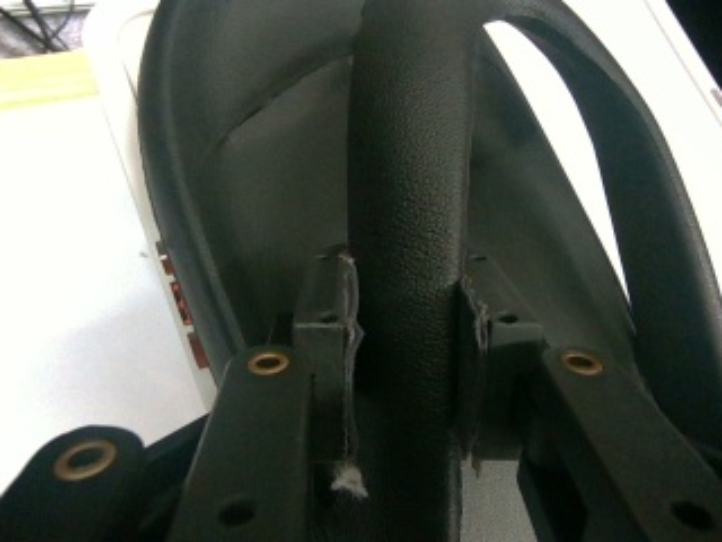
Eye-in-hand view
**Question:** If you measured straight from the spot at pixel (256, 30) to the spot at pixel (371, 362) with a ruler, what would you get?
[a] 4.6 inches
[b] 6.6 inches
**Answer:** [a]

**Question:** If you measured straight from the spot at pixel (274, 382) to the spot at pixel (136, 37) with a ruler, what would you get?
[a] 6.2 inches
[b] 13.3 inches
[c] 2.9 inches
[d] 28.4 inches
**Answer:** [a]

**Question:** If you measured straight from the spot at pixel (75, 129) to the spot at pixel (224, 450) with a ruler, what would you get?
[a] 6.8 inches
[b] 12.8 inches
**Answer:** [b]

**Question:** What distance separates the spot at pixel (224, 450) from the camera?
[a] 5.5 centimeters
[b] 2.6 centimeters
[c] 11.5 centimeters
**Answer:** [a]

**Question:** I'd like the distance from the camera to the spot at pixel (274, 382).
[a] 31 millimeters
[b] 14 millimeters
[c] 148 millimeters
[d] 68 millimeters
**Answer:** [d]

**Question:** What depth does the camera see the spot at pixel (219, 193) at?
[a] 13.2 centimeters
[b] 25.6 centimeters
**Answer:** [a]

